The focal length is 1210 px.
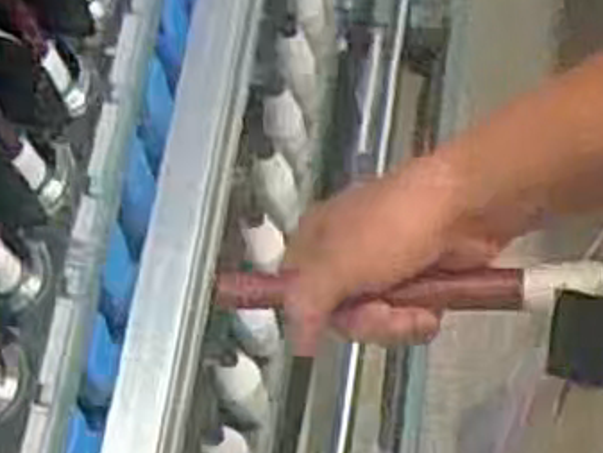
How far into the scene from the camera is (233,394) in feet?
3.916

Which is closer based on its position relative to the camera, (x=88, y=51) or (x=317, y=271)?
(x=317, y=271)

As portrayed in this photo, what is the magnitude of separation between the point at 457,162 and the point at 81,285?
0.328 meters

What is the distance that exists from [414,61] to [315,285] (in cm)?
111.2

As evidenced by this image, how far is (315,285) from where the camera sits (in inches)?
22.66

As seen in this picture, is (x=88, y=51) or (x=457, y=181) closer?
(x=457, y=181)

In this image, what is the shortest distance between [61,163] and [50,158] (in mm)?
15

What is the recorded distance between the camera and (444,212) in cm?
54.7

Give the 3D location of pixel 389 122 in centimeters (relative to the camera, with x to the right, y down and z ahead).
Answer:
(12.0, -14.1, 164.5)

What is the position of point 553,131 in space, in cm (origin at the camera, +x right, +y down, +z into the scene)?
(11.0, -4.2, 52.4)

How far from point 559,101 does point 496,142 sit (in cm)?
3.3

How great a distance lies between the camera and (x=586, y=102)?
0.516m

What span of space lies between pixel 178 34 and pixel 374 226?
0.482 meters

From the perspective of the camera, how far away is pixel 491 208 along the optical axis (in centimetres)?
54.7

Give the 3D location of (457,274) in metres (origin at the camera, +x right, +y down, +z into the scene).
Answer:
(0.076, 0.024, 0.588)

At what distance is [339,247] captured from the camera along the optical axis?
56.9 centimetres

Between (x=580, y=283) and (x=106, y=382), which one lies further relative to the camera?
(x=106, y=382)

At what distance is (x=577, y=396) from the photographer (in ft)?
1.399

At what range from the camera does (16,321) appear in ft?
2.561

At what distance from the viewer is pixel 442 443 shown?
1326 mm

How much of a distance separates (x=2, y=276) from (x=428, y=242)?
32.4cm
